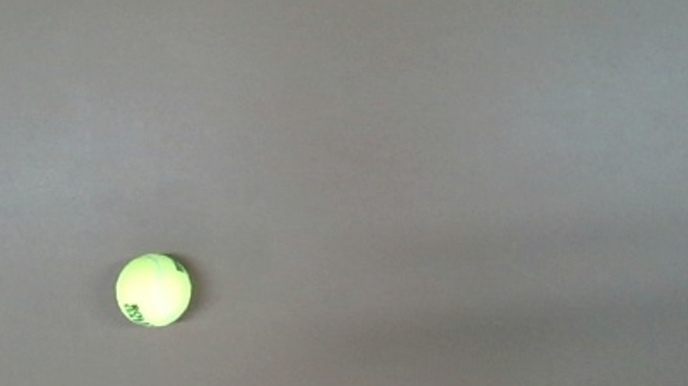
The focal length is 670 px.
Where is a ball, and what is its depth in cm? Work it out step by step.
Location: (153, 283)
Opposite edges: (117, 290), (191, 290)
Size in the image = 191 - 117 = 74 px
True size ≈ 6.6 cm
Distance = focal length × true size / size in the image = 670 × 6.6 / 74 = 59.8 cm
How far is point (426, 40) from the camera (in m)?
0.630
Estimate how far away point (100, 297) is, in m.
0.652
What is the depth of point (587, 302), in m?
0.651
